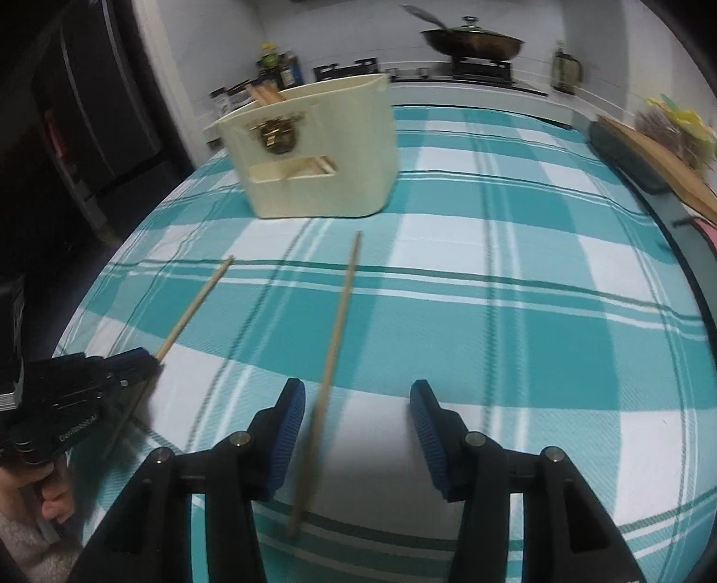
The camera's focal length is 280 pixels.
Tell me the distance between the surface at x=371, y=174 and the surface at x=268, y=455.
=> It comes to 22.8 cm.
the surface at x=268, y=455 or the surface at x=371, y=174 nearer to camera
=> The surface at x=268, y=455 is in front.
Please tell me whether the surface at x=376, y=251 or the surface at x=451, y=359 is farther from the camera.
=> The more distant is the surface at x=376, y=251.
